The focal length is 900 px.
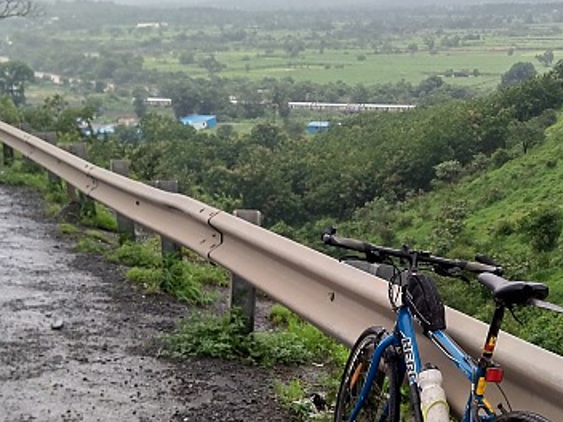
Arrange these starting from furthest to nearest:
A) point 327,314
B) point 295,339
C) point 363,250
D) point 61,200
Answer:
point 61,200, point 295,339, point 327,314, point 363,250

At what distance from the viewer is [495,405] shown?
333 centimetres

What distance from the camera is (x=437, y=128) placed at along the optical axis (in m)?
77.1

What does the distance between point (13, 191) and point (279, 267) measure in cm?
897

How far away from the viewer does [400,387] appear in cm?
341

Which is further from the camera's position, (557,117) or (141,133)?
(557,117)

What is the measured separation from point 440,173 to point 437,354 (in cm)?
6752

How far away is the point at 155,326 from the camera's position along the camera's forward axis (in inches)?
252

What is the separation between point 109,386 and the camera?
508 centimetres

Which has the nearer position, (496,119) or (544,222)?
(544,222)

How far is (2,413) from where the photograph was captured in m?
4.62

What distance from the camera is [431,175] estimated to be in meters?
73.2

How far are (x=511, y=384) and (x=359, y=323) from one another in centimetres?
124

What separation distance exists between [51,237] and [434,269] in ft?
22.6

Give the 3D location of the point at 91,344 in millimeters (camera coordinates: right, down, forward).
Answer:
(-1186, 852, 5855)

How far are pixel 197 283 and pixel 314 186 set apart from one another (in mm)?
64825

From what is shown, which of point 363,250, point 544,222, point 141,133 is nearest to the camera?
point 363,250

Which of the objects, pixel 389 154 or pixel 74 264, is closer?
pixel 74 264

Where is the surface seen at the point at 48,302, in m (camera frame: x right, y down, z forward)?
(-1.71, 0.69, 6.95)

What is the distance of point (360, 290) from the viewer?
421 cm

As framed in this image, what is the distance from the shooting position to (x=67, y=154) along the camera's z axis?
11.4 meters

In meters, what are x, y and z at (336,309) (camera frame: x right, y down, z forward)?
(0.28, 0.51, 4.62)

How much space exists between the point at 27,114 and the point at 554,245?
21.9m
